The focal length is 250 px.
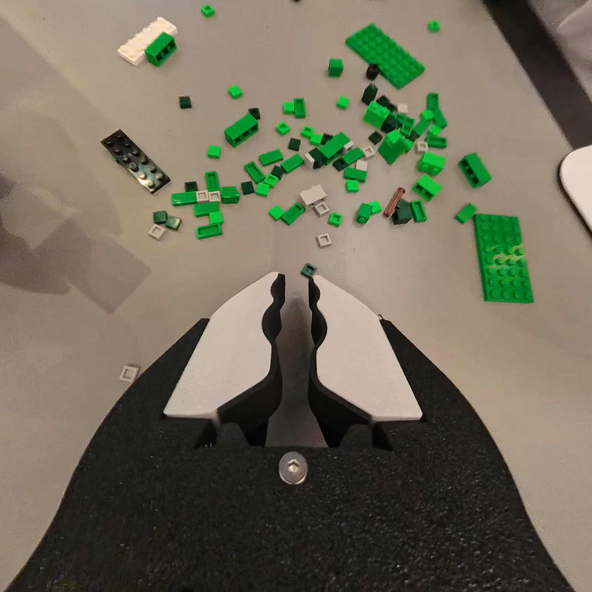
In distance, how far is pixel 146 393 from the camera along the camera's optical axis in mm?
67

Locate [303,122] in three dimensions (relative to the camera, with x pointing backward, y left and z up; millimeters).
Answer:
(-191, -6, 133)

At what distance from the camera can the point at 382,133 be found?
0.19 meters

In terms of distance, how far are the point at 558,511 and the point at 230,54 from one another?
1.253 ft

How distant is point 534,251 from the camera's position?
7.07 inches

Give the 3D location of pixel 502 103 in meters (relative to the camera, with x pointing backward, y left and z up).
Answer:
(-0.210, -0.175, 0.163)

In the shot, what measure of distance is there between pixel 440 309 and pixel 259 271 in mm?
122

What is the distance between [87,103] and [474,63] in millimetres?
318

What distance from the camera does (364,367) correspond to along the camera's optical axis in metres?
0.08

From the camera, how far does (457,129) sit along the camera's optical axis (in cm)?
20.0

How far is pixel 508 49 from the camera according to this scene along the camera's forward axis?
0.740ft

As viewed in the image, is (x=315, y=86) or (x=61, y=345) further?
(x=315, y=86)

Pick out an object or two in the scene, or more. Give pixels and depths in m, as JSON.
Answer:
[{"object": "black plate", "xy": [136, 160], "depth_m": 0.169}, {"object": "green brick", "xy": [161, 49], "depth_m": 0.188}]

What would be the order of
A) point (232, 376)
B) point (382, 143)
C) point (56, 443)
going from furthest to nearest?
point (382, 143), point (56, 443), point (232, 376)

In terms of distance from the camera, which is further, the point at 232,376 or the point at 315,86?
the point at 315,86

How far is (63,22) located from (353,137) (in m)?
0.25

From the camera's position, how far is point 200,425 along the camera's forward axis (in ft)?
0.20

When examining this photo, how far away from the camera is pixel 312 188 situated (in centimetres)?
17.0
